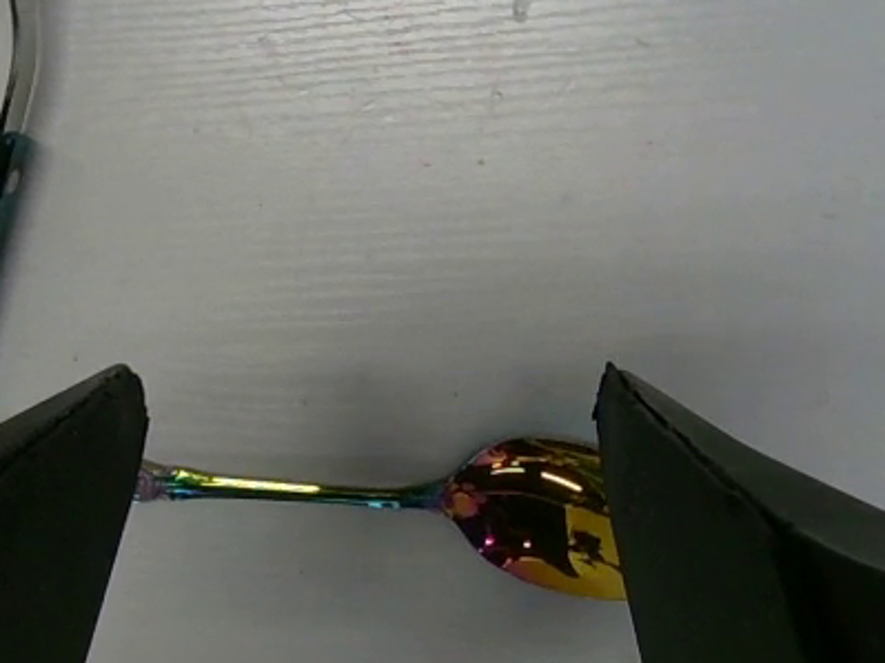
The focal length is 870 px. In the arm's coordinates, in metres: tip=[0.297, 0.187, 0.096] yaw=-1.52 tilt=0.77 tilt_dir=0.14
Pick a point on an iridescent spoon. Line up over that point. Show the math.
Iridescent spoon: at (526, 502)
Spot straight below the gripper: (411, 319)
Error right in the picture ~ 0.031 m
Error up in the picture ~ -0.043 m
Picture right, in the arm's axes = (cos(yaw), sin(yaw)) = (cos(-1.52), sin(-1.52)) = (0.051, -0.999)
Picture up, in the arm's axes = (-sin(yaw), cos(yaw)) = (0.999, 0.051)
Move = error right * picture right + error up * picture up = 0.031 * (0.051, -0.999) + (-0.043) * (0.999, 0.051) = (-0.041, -0.033) m
Goal = tip + move = (0.297, 0.187) + (-0.041, -0.033) = (0.256, 0.154) m
Distance to move = sqrt((-0.041)**2 + (-0.033)**2) = 0.053 m
Lined up already (within 0.02 m)? 0.053 >= 0.02, so no
